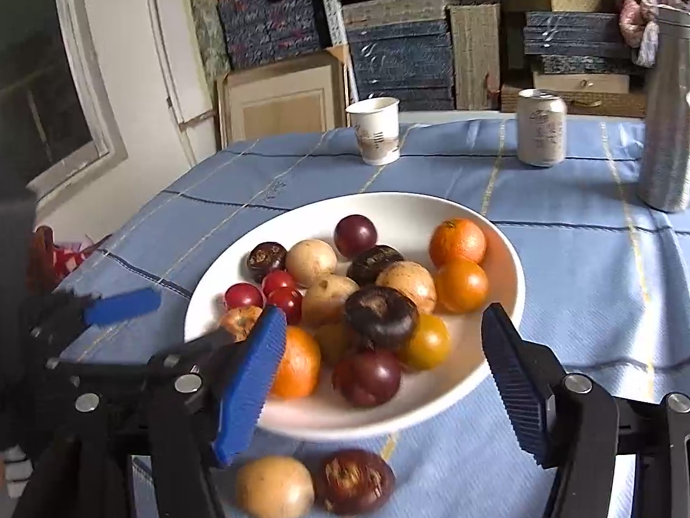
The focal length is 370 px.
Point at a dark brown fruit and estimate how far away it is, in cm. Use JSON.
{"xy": [356, 481], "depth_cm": 15.5}
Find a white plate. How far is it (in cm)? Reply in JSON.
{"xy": [499, 251], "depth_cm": 27.7}
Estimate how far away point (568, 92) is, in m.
1.12
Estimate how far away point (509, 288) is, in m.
0.24
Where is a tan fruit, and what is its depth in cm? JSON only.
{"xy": [275, 487], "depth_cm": 14.5}
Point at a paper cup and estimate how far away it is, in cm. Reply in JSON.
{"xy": [377, 129], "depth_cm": 50.0}
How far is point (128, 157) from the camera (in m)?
1.20
